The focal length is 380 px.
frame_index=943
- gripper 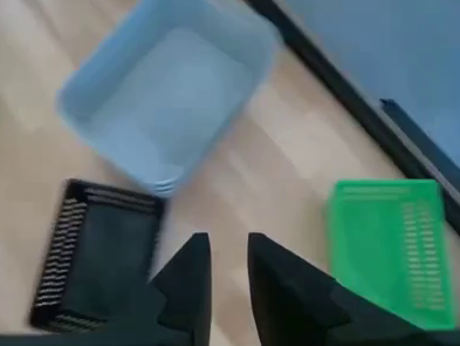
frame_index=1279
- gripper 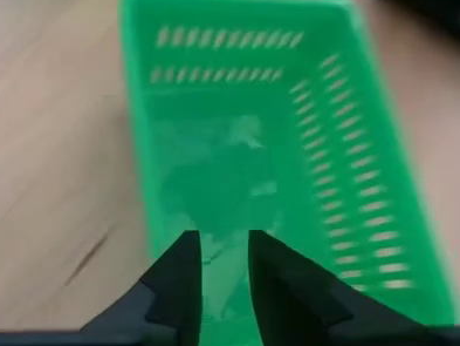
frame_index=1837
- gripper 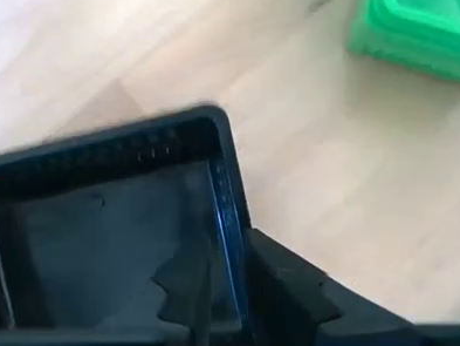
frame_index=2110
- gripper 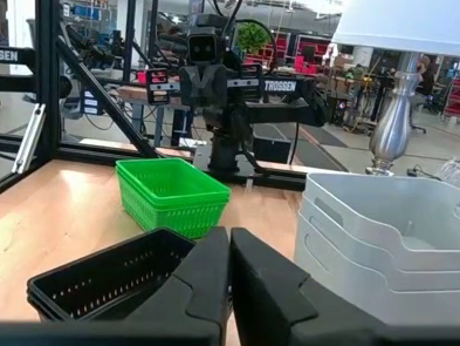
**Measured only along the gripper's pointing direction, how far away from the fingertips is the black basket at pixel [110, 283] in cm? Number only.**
20.4

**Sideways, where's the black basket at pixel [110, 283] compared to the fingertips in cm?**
8.8 left

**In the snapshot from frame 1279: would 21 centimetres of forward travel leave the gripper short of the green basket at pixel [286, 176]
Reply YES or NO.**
NO

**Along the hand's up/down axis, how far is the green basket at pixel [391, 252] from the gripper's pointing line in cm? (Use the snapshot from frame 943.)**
16.6 down

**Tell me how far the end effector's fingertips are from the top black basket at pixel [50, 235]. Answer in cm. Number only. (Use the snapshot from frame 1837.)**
14.1

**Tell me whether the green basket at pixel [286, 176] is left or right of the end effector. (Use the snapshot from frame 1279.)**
right

